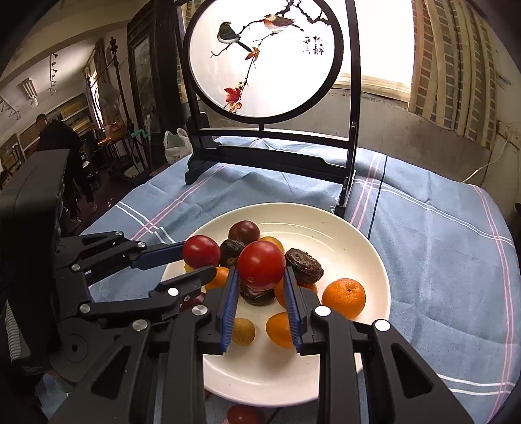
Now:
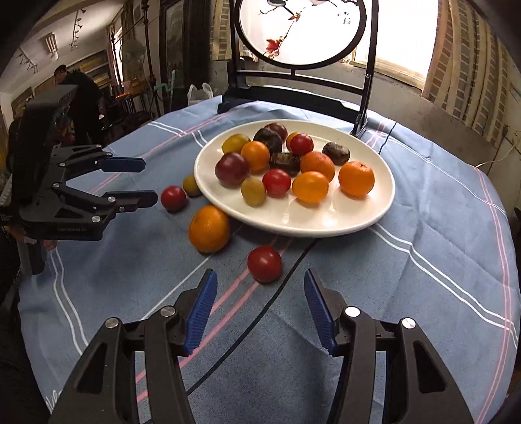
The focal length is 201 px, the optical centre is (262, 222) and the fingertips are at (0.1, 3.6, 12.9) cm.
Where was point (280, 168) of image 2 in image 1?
[253, 300]
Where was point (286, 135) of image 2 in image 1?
[257, 238]
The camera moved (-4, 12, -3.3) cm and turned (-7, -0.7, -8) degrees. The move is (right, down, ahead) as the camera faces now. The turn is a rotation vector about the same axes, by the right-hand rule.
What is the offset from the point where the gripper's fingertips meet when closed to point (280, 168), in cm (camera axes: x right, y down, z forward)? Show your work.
Match in image 1: (253, 300)
Lens distortion: small
Without the rotation = (253, 300) rotated by (7, 0.7, 8) degrees = (247, 271)
Parallax in y = 271 - 168 = 103 px
Pixels from centre = 271 - 222 = 49 px
Depth = (focal length · move down - pixels from centre · move ahead) / parallax = (201 · 12 - 49 · (-3.3)) / 103 = (2412 - (-161.7)) / 103 = 2573.7 / 103 = 25.0 cm
Right of the camera ≈ 2.4 cm
Down from the camera ≈ -6.8 cm
Offset = (right, down, depth) - fingertips = (2.4, -6.8, 25.0) - (0.1, 3.6, 12.9) = (2.3, -10.4, 12.1) cm
Between the fingers? no
